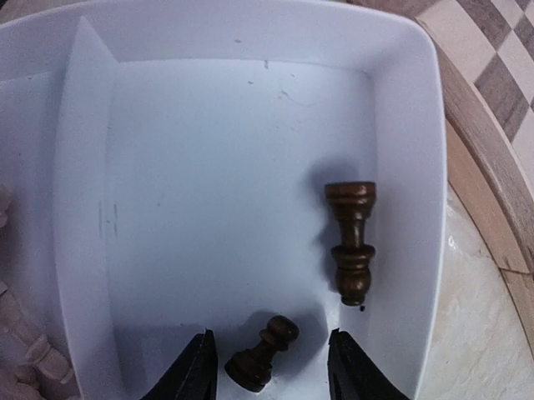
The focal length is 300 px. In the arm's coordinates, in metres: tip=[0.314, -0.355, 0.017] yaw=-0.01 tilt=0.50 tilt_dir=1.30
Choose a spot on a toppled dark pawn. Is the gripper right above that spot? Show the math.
Toppled dark pawn: at (249, 367)
Going straight down, the gripper lands at: (271, 345)
Offset right in the image ≈ -0.008 m
Offset up in the image ≈ -0.007 m
Image right, in the arm's axes = (cos(yaw), sin(yaw)) = (cos(-0.01), sin(-0.01)) = (1.000, -0.010)
Image up, in the arm's axes = (-sin(yaw), cos(yaw)) = (0.010, 1.000)
Move = offset right × image right + offset up × image up = -0.008 × (1.000, -0.010) + (-0.007) × (0.010, 1.000) = (-0.008, -0.007) m
New position = tip + move = (0.314, -0.355) + (-0.008, -0.007) = (0.306, -0.362) m
Distance to move = √((-0.008)² + (-0.007)²) = 0.011 m
Lined up (within 0.02 m)? 0.011 < 0.02, so yes
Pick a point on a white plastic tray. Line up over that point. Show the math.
White plastic tray: at (206, 120)
Going straight down, the gripper lands at: (271, 345)
Offset right in the image ≈ -0.020 m
Offset up in the image ≈ 0.079 m
Image right, in the arm's axes = (cos(yaw), sin(yaw)) = (cos(-0.01), sin(-0.01)) = (1.000, -0.010)
Image up, in the arm's axes = (-sin(yaw), cos(yaw)) = (0.010, 1.000)
Move = offset right × image right + offset up × image up = -0.020 × (1.000, -0.010) + 0.079 × (0.010, 1.000) = (-0.019, 0.079) m
New position = tip + move = (0.314, -0.355) + (-0.019, 0.079) = (0.295, -0.276) m
Distance to move = √((-0.019)² + 0.079²) = 0.081 m
Lined up before moving (within 0.02 m)? 0.081 ≥ 0.02, so no
